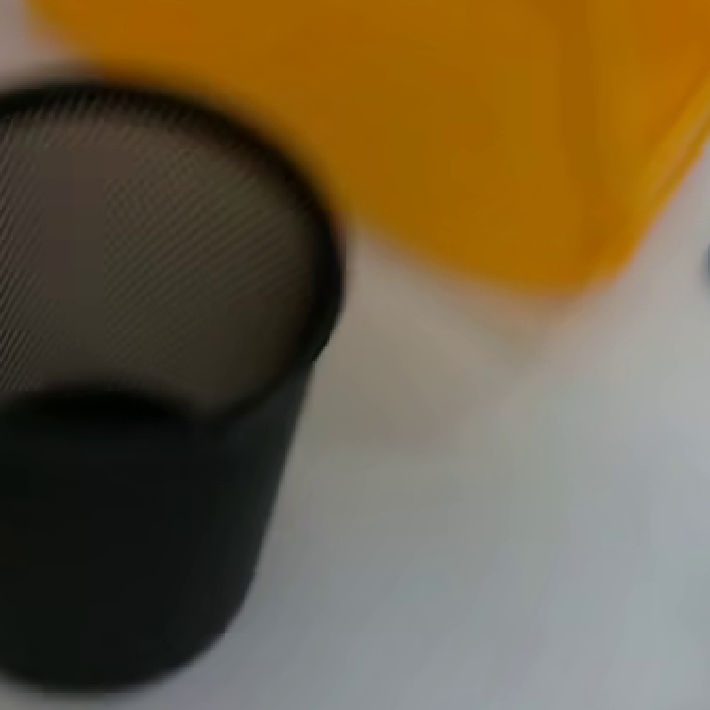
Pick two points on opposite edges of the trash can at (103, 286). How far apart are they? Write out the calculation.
Real size ~ 12.9 cm
Edges: (57, 81), (189, 659)
Apparent size = sqrt((189 - 57)**2 + (659 - 81)**2) = 593 px
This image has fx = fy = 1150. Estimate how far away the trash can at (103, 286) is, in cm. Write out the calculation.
Depth = focal length * real size / apparent size = 1150 * 12.9 / 593 = 25.0 cm
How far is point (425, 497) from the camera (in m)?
0.305
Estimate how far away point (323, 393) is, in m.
0.317
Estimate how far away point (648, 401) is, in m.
0.338
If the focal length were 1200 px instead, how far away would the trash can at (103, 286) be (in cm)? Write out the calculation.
Depth = focal length * real size / apparent size = 1200 * 12.9 / 593 = 26.1 cm
